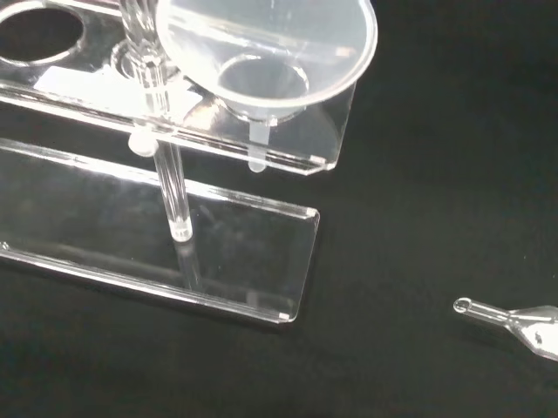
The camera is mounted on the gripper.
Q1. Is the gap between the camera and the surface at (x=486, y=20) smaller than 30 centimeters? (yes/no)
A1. No.

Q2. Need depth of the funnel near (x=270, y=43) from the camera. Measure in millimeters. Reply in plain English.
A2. From the viewpoint of this photo, the funnel near (x=270, y=43) is 251 millimeters away.

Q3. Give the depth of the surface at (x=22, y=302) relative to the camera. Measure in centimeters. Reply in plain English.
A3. The estimated depth of the surface at (x=22, y=302) from the camera is 37.4 centimeters.

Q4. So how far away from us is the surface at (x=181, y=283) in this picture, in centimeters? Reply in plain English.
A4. Relative to the camera, the surface at (x=181, y=283) sits at a depth of 38.7 centimeters.

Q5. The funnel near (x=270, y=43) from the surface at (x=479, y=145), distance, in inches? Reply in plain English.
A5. The vector from the funnel near (x=270, y=43) to the surface at (x=479, y=145) has a length of 11.3 inches.

